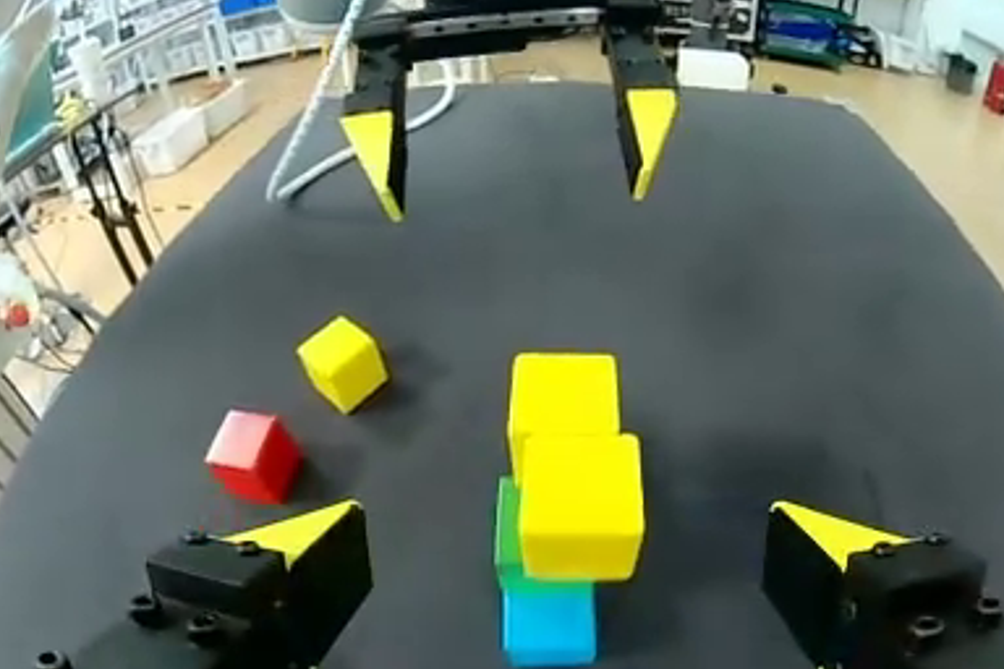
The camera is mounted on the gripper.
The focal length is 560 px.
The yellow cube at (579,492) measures 29 mm across.
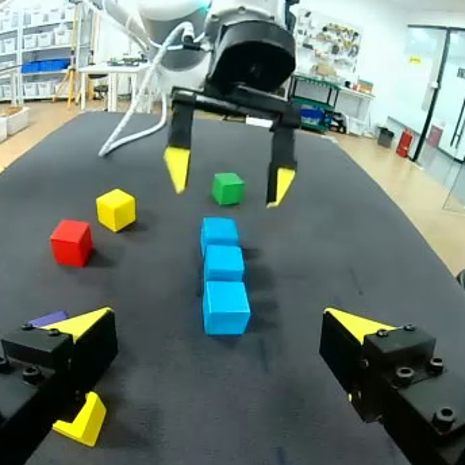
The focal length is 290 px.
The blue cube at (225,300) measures 32 mm across.
